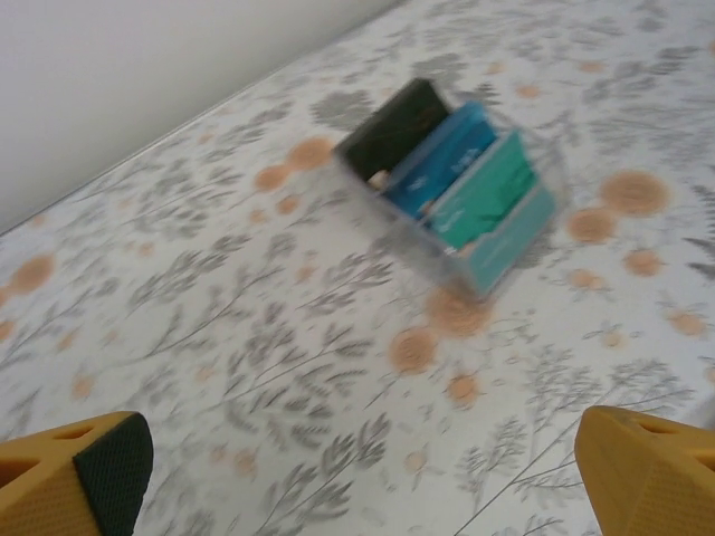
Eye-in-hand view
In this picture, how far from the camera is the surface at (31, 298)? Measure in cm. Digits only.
36.6
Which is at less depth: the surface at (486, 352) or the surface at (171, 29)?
surface at (486, 352)
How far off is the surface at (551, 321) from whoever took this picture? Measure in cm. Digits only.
26.6
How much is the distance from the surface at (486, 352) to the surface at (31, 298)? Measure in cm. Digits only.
36.6
